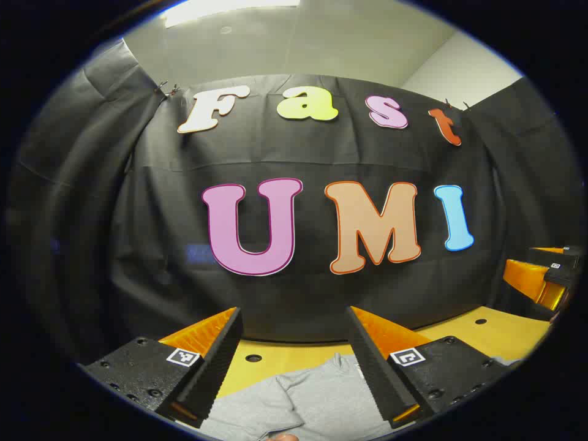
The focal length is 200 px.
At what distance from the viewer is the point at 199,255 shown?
22.05 inches

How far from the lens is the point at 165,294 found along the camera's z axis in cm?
52.4

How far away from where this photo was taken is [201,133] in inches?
24.22

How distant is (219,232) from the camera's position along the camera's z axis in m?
0.568

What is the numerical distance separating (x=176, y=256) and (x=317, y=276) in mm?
459

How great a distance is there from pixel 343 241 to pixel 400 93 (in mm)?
880

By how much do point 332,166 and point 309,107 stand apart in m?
0.311

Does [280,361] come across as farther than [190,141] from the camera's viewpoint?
No

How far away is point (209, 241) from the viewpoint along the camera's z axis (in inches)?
22.31

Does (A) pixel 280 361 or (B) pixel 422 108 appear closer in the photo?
(A) pixel 280 361

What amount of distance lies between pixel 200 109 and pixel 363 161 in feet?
2.306

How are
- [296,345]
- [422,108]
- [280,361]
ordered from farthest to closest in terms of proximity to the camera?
[422,108], [296,345], [280,361]

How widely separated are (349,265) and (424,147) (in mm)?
617

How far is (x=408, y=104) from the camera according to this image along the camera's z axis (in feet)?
2.136

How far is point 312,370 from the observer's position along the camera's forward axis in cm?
38.9

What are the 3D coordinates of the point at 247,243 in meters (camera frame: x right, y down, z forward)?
(-0.137, 0.077, 0.566)

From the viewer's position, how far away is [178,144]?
23.72 inches

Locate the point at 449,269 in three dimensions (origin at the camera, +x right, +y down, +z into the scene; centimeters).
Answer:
(56.7, 20.1, 52.5)

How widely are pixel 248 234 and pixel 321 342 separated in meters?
0.481

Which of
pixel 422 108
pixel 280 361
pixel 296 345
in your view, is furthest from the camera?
pixel 422 108

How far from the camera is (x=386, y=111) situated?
645 mm

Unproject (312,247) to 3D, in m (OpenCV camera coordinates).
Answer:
(0.053, 0.088, 0.562)
